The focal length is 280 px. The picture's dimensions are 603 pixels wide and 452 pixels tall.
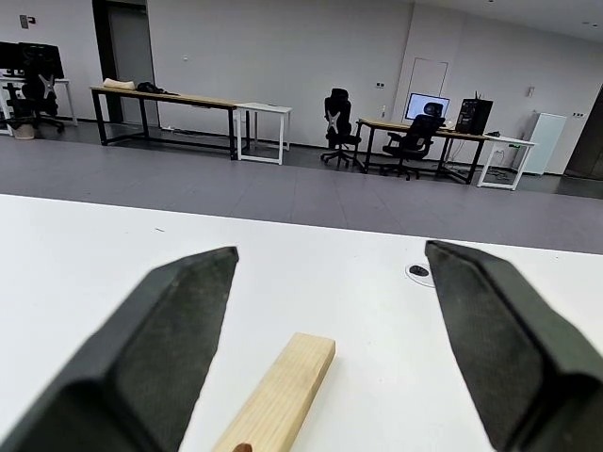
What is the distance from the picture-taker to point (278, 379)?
20.8 cm

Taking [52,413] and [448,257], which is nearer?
[52,413]

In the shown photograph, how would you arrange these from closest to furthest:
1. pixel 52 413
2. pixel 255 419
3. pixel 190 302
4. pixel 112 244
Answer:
pixel 52 413 → pixel 190 302 → pixel 255 419 → pixel 112 244

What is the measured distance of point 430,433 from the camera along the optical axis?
19.9cm

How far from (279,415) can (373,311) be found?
16.2 cm

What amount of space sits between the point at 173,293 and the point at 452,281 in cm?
7.1

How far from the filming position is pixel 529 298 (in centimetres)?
6.0

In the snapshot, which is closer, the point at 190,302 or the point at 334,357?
the point at 190,302

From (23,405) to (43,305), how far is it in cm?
11.1

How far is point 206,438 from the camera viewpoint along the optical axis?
0.177 metres

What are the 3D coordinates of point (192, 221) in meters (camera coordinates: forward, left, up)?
(0.452, 0.198, 0.030)

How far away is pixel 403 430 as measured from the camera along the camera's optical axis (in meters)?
0.199

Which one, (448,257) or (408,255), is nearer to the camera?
(448,257)

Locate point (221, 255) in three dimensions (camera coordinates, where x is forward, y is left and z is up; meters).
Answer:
(0.089, 0.030, -0.005)

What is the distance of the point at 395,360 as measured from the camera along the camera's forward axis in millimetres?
255

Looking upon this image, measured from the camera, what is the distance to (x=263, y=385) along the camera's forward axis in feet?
0.667

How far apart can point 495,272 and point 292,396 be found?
6.80 inches

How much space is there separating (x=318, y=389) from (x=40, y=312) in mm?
254

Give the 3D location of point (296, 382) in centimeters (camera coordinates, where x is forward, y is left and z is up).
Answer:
(20.6, 1.5, -10.3)

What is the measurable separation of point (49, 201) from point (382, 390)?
0.549m

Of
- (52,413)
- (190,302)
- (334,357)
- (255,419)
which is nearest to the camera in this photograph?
(52,413)

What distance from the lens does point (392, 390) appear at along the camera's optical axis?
22.6cm

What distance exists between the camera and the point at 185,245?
386mm
